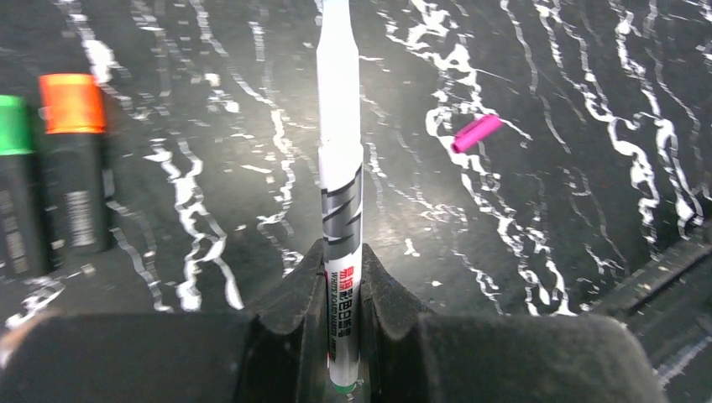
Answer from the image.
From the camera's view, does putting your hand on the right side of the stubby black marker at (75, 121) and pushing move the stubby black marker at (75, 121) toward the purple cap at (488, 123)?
no
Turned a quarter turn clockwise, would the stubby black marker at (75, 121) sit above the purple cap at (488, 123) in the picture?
yes
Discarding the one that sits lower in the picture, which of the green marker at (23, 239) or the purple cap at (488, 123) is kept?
the purple cap
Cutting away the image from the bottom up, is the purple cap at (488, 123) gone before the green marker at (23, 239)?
no
